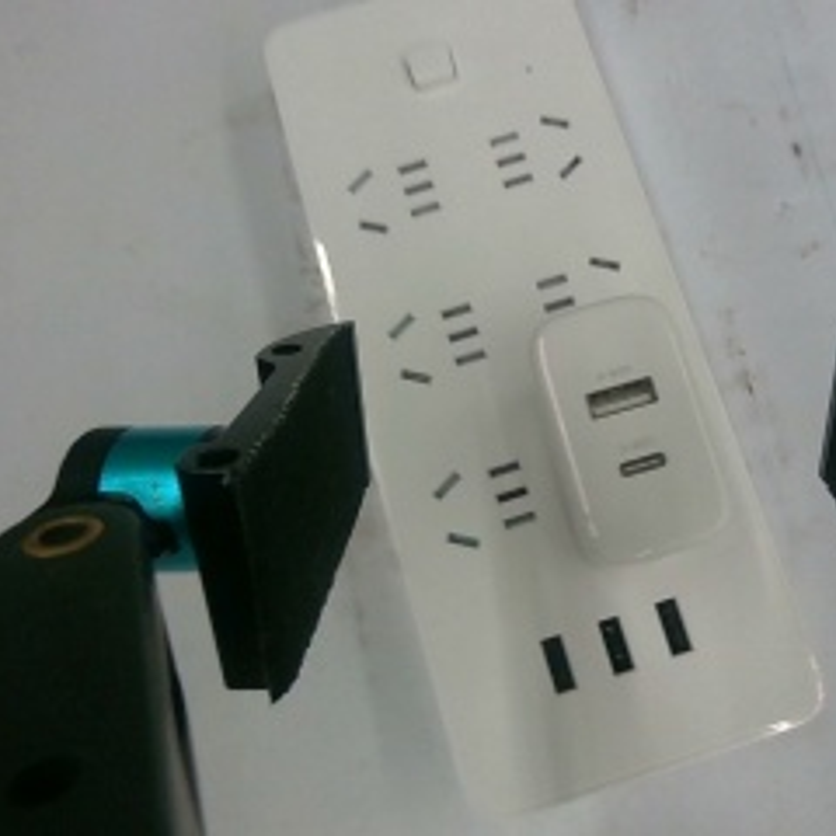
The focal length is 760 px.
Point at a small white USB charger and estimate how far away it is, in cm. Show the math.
Pixel: (625, 426)
Opposite edges: (599, 306), (661, 552)
Span in pixels = sqrt((661 - 599)^2 + (552 - 306)^2) = 254 px
Actual span: about 6.1 cm
Depth = focal length * actual span / span in pixels = 760 * 6.1 / 254 = 18.3 cm
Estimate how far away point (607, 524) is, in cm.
17.7
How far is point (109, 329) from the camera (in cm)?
22.4
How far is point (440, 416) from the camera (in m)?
0.185
